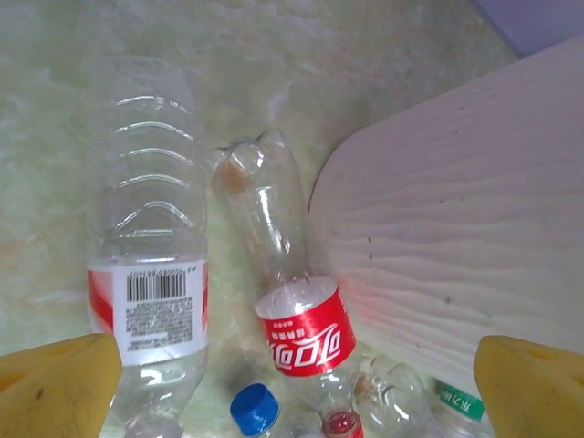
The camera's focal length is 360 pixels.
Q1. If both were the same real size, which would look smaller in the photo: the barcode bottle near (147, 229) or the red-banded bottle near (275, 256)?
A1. The red-banded bottle

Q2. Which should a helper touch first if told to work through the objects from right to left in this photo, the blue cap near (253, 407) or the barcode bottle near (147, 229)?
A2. The blue cap

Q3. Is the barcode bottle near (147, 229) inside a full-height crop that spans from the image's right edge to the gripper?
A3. No

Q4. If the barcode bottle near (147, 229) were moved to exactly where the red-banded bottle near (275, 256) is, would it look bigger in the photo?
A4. No

